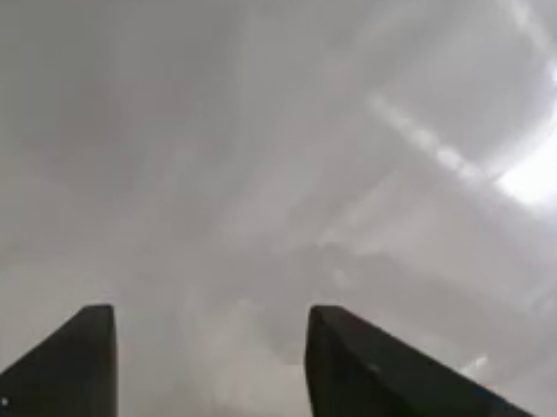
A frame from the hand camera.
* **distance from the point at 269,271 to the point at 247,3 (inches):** 2.0
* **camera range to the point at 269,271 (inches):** 5.4
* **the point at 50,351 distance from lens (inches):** 3.4
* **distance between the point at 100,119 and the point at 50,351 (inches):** 1.5
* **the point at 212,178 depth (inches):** 4.9
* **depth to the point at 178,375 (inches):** 5.7
